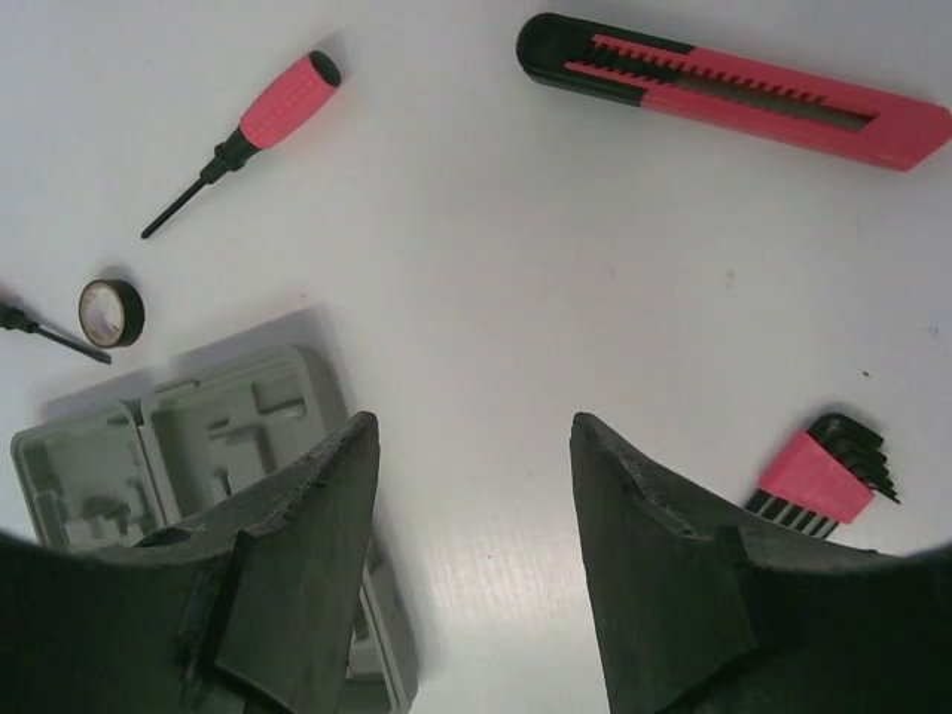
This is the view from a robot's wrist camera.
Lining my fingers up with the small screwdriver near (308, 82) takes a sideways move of 0.077m to the left.
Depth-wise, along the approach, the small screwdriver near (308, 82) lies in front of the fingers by 0.187m.
